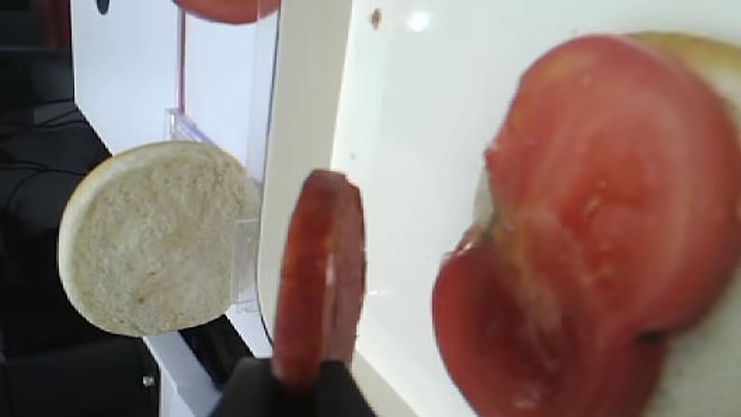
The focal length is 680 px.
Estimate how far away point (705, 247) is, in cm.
11.4
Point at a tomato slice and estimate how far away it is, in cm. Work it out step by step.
Position in the image: (608, 249)
Opposite edges: (494, 204), (708, 307)
Span in pixels = √((708 - 494)² + (307 - 204)²) = 237 px
True span ≈ 4.9 cm
Distance from the camera = focal length × true span / span in pixels = 680 × 4.9 / 237 = 14.1 cm
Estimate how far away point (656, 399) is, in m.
0.134
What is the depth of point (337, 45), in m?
0.246
